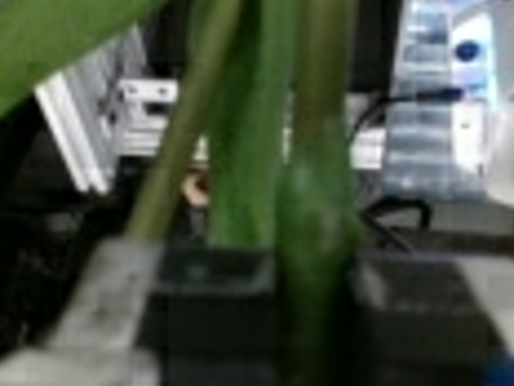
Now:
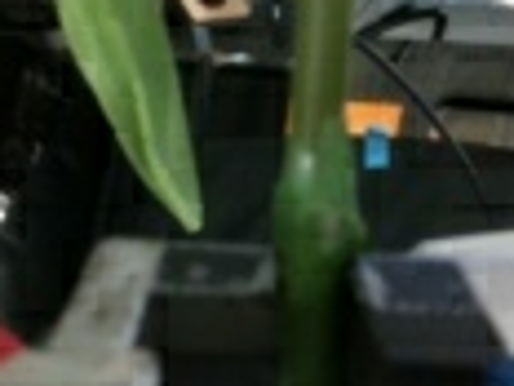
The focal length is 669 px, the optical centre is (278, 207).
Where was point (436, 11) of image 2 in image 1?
[420, 201]
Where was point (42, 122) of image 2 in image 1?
[32, 301]
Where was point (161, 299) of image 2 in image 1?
on the gripper
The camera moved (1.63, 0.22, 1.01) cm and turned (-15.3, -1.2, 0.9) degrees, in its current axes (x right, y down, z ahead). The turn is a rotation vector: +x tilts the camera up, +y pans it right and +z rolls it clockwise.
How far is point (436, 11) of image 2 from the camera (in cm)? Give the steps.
Same point in image 1: (420, 201)
Lens distortion: small
Corrected for the turn = (420, 201) rotated by (15.3, 1.2, -0.9) degrees = (439, 15)
Parallax in y = 15 - 11 = 4 px, too small to triangulate
Estimated depth ~ 156.5 cm
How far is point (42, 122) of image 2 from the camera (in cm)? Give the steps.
Same point in image 1: (32, 301)
Lens distortion: small
Corrected for the turn = (32, 301) rotated by (15.3, 1.2, -0.9) degrees = (48, 125)
Parallax in x = 48 - 42 = 6 px, too small to triangulate
Estimated depth ~ 199.0 cm
